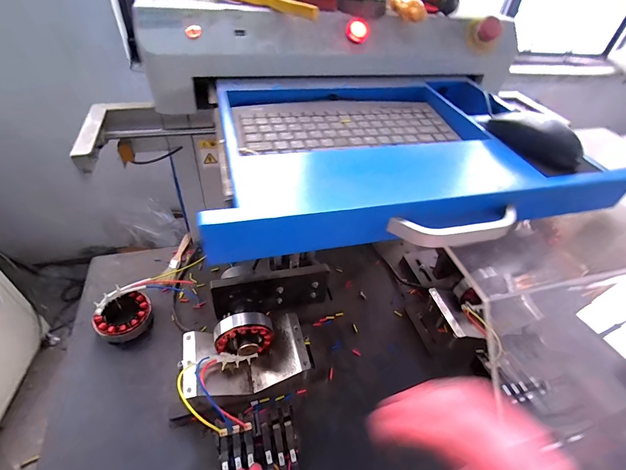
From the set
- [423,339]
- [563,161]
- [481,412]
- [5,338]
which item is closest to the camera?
[481,412]

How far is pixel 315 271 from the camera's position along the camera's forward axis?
56.5 cm

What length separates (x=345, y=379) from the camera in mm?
548

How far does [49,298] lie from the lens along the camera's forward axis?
1.462 m

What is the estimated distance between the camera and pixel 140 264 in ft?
2.365

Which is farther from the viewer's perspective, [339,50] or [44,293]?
[44,293]

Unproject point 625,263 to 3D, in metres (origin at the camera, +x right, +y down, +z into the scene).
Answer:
(1.220, 0.112, 1.296)

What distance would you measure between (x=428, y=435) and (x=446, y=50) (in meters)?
0.568

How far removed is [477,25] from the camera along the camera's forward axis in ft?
1.737

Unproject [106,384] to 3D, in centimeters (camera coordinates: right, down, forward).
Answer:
(-32.2, 23.4, 51.8)

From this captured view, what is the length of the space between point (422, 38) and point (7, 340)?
1.482 m

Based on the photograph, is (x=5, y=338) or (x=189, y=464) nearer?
(x=189, y=464)

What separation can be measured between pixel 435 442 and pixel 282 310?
1.423ft

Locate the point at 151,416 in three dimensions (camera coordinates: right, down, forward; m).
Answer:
(-0.236, 0.266, 0.486)

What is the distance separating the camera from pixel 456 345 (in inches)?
22.84

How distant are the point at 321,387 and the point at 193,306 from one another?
276 millimetres

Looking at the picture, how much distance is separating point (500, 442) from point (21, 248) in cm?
209.3

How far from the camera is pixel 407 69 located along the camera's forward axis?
0.527 m

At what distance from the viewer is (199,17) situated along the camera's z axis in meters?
0.436

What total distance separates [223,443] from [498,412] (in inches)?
14.50

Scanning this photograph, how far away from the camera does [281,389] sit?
0.525 metres

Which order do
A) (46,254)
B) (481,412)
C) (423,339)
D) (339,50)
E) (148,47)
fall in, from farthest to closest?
1. (46,254)
2. (423,339)
3. (339,50)
4. (148,47)
5. (481,412)

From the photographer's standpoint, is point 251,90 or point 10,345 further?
point 10,345
